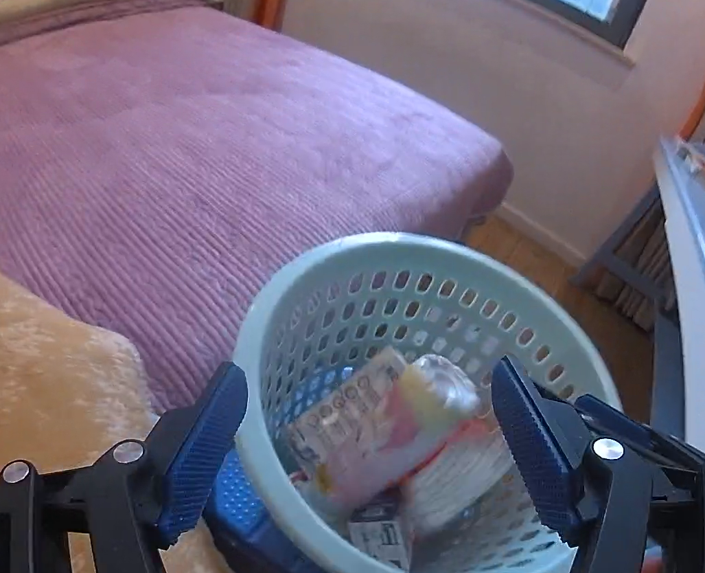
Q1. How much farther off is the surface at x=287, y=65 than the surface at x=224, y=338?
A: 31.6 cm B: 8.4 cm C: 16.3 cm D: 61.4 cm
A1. D

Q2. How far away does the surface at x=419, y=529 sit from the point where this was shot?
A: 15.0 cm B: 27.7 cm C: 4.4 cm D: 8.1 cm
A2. B

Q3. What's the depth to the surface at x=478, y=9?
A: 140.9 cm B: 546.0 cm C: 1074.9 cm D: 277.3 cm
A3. A

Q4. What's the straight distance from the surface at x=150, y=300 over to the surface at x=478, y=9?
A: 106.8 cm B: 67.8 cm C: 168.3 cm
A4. C

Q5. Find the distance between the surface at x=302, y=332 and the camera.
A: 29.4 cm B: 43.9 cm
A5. A

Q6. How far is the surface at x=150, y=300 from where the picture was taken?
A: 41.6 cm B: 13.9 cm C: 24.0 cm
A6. A

